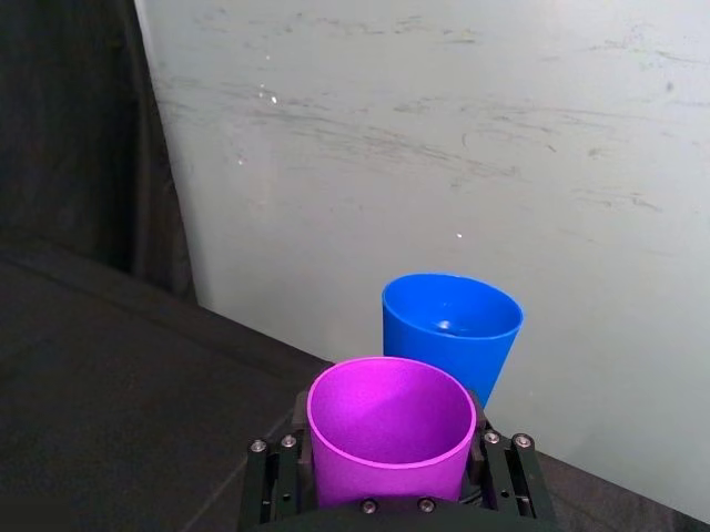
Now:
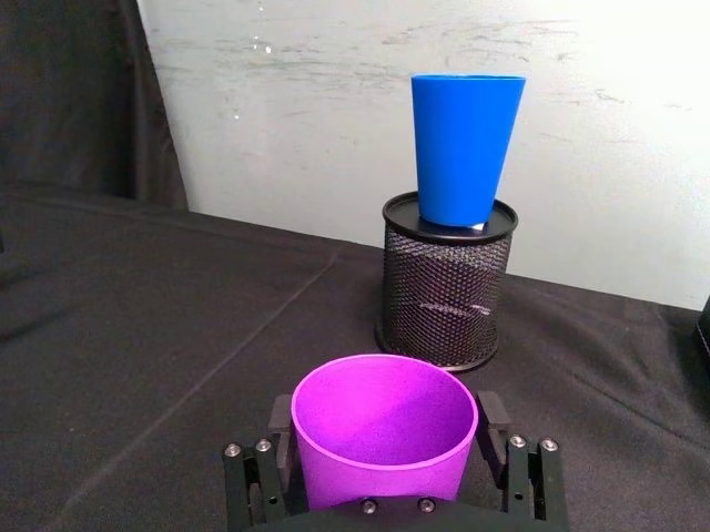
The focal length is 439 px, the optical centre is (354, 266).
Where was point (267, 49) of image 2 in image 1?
[273, 99]
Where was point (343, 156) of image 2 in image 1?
[347, 219]
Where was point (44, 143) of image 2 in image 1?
[37, 189]
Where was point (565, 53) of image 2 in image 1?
[597, 149]
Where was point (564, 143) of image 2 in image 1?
[589, 244]
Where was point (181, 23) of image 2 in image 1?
[187, 62]
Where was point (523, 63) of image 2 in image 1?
[549, 153]
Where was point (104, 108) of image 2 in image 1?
[104, 148]
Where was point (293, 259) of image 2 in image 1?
[261, 390]
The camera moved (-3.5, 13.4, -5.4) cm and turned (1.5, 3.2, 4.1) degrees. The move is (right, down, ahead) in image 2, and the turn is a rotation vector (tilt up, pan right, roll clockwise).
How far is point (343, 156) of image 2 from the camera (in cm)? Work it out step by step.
Same point in image 1: (347, 219)
Lens distortion: small
With the camera's turn undone = (347, 219) rotated by (-1.5, -3.2, -4.1) degrees = (320, 232)
Shift in y = 232 - 156 = 76 px
Pixels from centre = 232 - 266 = -34 px
Depth = (focal length * move down - pixels from centre * move ahead) / shift = (439 * 13.4 - (-34) * (-5.4)) / 76 = (5882.6 - 183.6) / 76 = 5699 / 76 = 75.0 cm
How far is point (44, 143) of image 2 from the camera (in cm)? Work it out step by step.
Same point in image 1: (37, 189)
Lens distortion: small
With the camera's turn undone = (37, 189) rotated by (-1.5, -3.2, -4.1) degrees = (-5, 222)
Shift in y = 222 - 143 = 79 px
Pixels from centre = 222 - 266 = -44 px
Depth = (focal length * move down - pixels from centre * move ahead) / shift = (439 * 13.4 - (-44) * (-5.4)) / 79 = (5882.6 - 237.6) / 79 = 5645 / 79 = 71.5 cm
